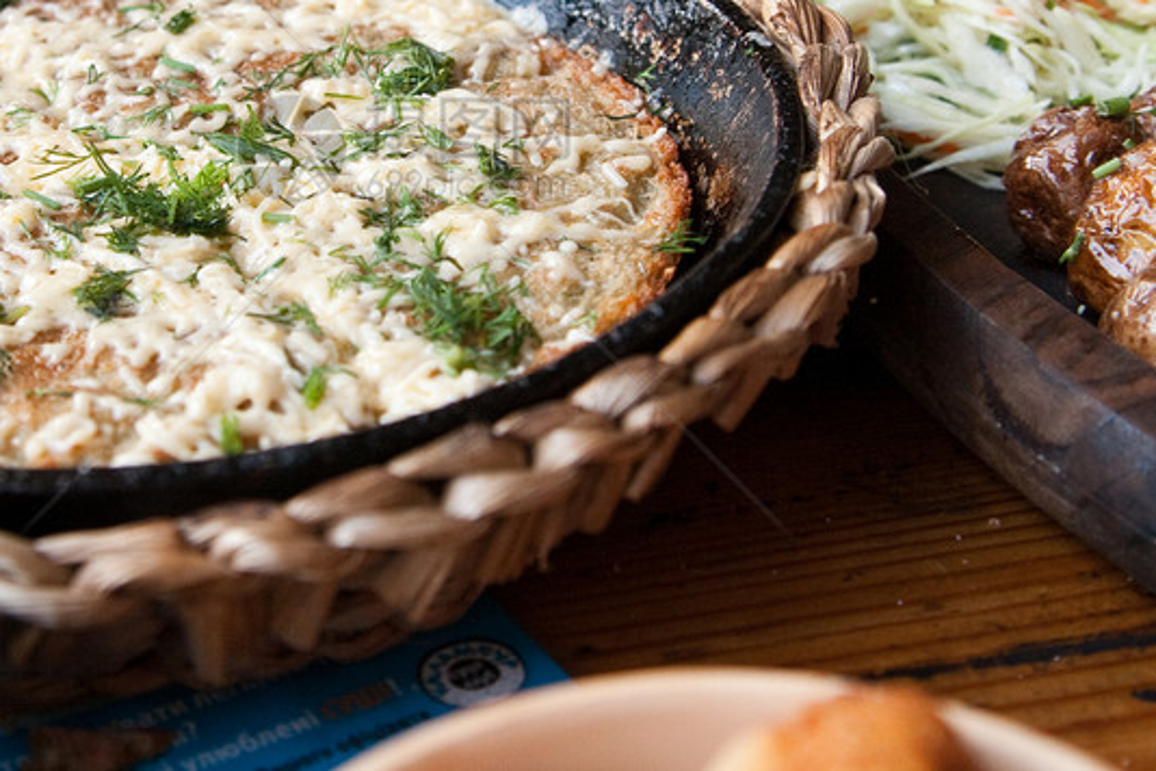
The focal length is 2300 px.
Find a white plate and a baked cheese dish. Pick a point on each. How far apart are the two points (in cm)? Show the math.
White plate: at (667, 726), depth ≈ 31.3 cm
Baked cheese dish: at (133, 224), depth ≈ 42.0 cm
Gap across the image ≈ 10.7 cm
Depth gap = 42.0 - 31.3 = 10.7 cm
Total distance = √(gap across the image² + depth gap²) = √(10.7² + 10.7²) = 15.1 cm
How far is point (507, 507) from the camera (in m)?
0.34
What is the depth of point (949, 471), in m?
0.42
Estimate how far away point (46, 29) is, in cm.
48.8
